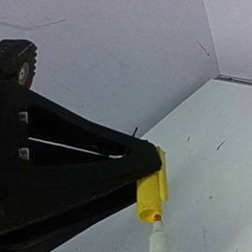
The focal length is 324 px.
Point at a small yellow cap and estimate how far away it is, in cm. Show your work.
Position in the image: (150, 198)
Endpoints: (137, 185), (167, 185)
Size in the image = 167 − 137 = 30 px
True size ≈ 1.4 cm
Distance from the camera = focal length × true size / size in the image = 324 × 1.4 / 30 = 15.1 cm
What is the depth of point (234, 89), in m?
0.651
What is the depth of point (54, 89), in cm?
48.6
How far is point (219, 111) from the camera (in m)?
0.599
